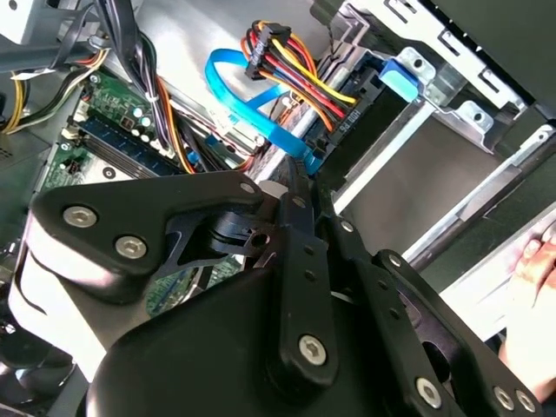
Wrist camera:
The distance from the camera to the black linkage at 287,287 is 0.078 metres.
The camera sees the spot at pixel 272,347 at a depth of 0.066 metres.
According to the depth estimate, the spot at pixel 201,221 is 0.102 metres from the camera.
